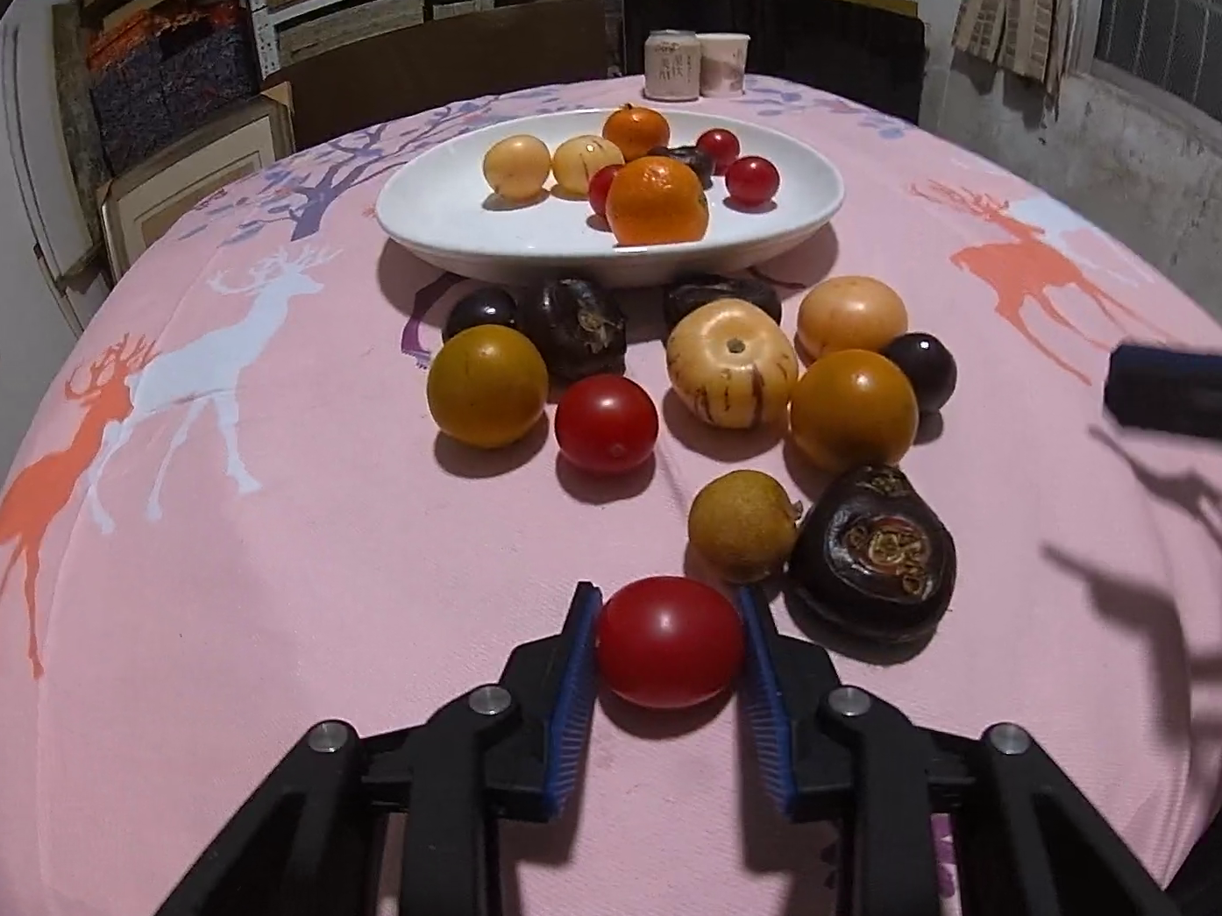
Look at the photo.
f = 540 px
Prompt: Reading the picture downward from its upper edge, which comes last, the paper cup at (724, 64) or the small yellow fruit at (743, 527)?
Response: the small yellow fruit

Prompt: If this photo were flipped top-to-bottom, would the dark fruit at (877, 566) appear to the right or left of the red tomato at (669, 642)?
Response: right

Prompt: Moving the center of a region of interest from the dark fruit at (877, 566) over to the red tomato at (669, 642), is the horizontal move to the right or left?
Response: left

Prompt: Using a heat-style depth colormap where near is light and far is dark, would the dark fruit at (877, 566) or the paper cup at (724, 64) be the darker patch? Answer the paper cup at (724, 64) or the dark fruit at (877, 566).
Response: the paper cup

